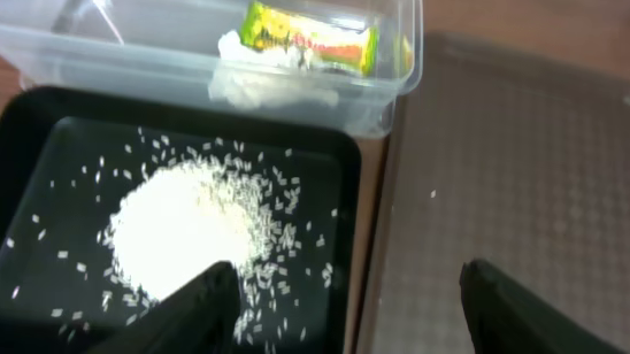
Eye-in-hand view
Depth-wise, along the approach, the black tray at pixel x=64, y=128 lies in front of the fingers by 22 cm.
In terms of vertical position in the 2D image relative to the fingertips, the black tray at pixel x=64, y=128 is further up.
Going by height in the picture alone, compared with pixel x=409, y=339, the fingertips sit higher.
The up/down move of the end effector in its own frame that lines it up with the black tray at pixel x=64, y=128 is 5 cm down.
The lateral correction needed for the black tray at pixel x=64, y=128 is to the left.
